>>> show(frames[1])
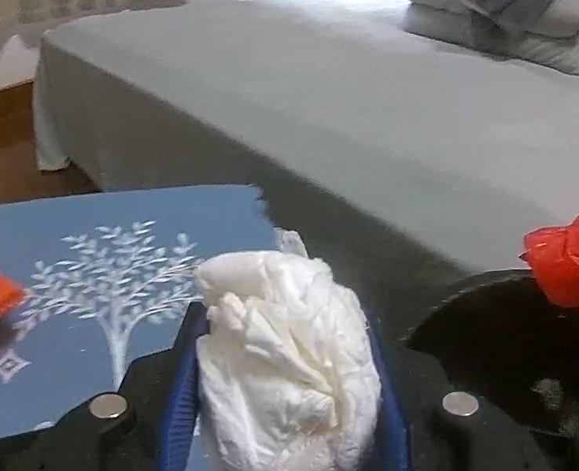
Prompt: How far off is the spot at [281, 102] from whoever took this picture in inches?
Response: 35.0

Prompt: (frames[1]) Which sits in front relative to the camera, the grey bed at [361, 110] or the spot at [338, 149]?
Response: spot at [338, 149]

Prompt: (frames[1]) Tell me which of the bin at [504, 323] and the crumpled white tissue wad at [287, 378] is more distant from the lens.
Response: bin

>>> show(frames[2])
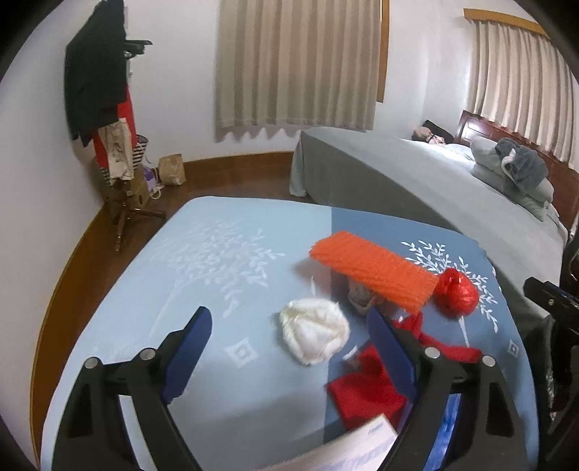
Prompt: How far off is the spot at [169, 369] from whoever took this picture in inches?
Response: 2.4

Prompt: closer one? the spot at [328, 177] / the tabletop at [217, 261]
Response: tabletop at [217, 261]

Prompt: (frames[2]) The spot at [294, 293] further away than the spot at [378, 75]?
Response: no

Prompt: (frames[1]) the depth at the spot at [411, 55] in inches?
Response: 50.2

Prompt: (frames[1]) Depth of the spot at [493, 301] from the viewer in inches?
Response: 15.5

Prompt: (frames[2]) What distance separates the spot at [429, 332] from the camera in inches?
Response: 7.7

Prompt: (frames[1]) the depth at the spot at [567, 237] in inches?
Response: 5.4

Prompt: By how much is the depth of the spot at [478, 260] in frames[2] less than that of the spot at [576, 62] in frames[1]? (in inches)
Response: 37.7

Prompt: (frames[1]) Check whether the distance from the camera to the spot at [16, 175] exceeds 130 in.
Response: no

